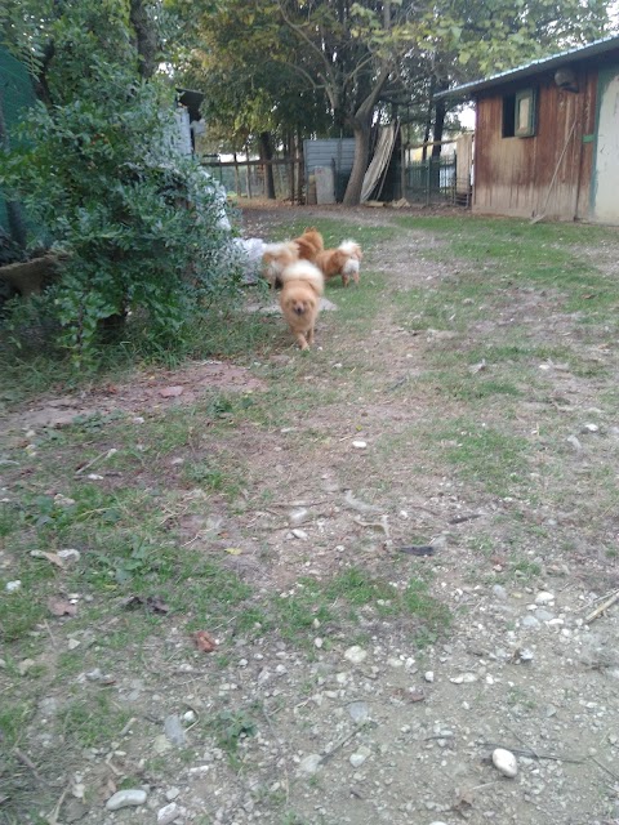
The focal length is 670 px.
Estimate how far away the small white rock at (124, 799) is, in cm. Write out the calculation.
Opposite edges: (106, 803), (147, 795)
Physical size ≈ 12.2 cm
Apparent size = √((147 − 106)² + (803 − 795)²) = 42 px
Distance = focal length × physical size ÷ apparent size = 670 × 12.2 ÷ 42 = 194.6 cm
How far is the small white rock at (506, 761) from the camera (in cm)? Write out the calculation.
Opposite edges: (494, 749), (516, 775)
Physical size ≈ 10.3 cm
Apparent size = √((516 − 494)² + (775 − 749)²) = 34 px
Distance = focal length × physical size ÷ apparent size = 670 × 10.3 ÷ 34 = 203.0 cm
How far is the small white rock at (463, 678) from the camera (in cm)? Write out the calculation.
Opposite edges: (449, 680), (477, 677)
Physical size ≈ 9.7 cm
Apparent size = √((477 − 449)² + (680 − 677)²) = 28 px
Distance = focal length × physical size ÷ apparent size = 670 × 9.7 ÷ 28 = 232.1 cm
